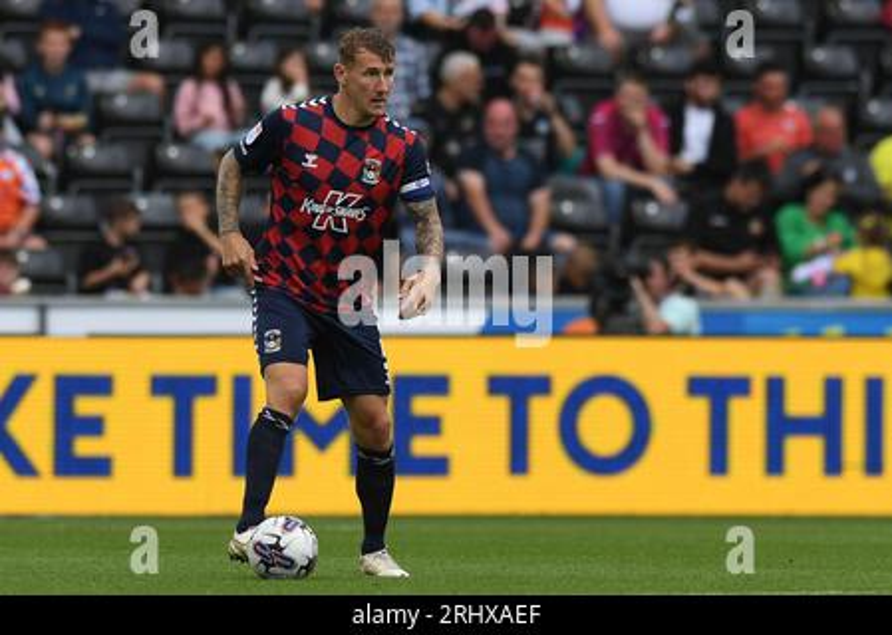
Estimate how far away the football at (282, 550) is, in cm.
1010.9
